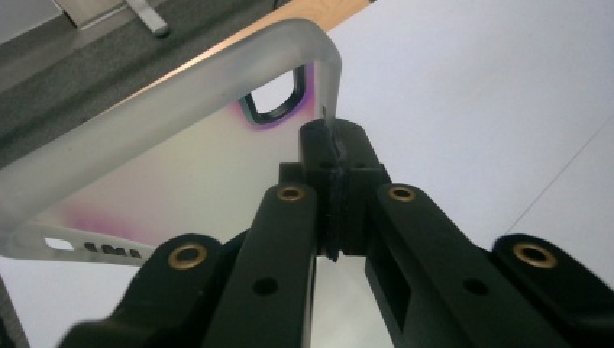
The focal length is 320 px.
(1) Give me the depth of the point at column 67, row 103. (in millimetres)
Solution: 1203 millimetres
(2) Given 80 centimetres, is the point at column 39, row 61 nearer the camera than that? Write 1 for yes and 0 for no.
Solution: 0
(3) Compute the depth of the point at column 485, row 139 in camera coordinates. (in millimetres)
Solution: 325 millimetres
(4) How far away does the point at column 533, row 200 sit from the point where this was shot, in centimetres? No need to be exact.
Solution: 30 centimetres
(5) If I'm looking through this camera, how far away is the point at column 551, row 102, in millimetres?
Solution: 343 millimetres
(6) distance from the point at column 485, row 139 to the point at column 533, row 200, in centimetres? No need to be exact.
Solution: 7 centimetres
